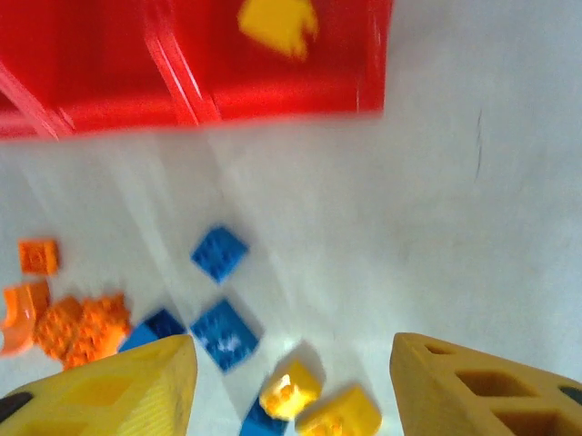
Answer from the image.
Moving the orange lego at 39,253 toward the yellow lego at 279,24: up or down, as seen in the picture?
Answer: up
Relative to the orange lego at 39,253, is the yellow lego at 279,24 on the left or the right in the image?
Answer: right
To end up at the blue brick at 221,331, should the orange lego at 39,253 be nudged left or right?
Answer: right
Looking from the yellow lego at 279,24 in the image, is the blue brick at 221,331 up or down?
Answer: down
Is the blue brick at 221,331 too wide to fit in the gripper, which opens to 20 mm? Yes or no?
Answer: Yes.
